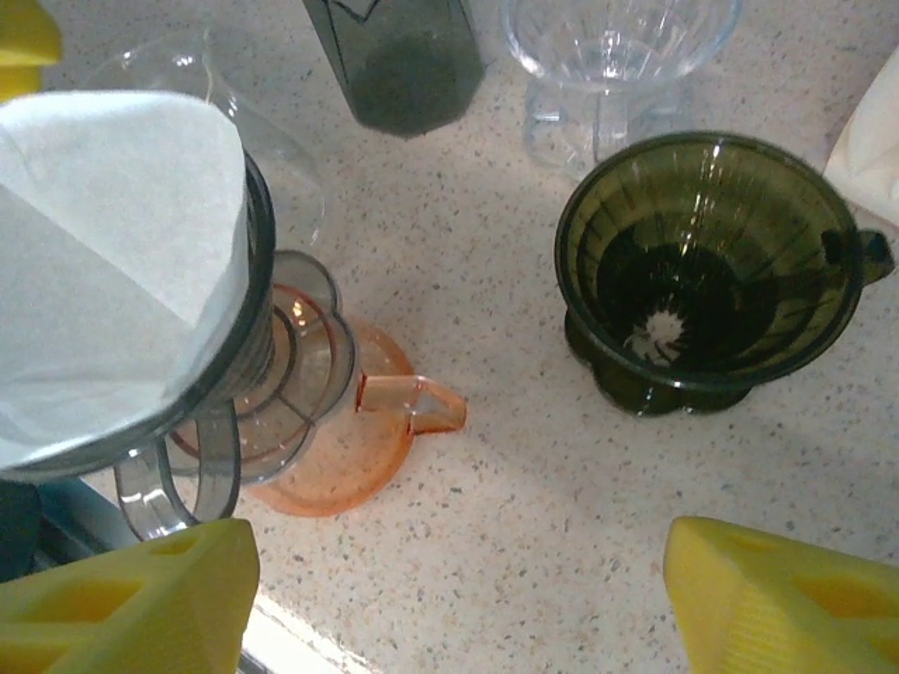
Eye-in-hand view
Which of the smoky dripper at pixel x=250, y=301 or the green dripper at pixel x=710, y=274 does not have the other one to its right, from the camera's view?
the green dripper
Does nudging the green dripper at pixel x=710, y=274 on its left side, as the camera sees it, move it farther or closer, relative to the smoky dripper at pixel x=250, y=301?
farther
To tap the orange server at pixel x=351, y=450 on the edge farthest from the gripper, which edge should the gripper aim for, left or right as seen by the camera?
left
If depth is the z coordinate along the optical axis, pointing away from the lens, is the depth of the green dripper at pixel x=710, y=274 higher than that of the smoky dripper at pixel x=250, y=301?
yes
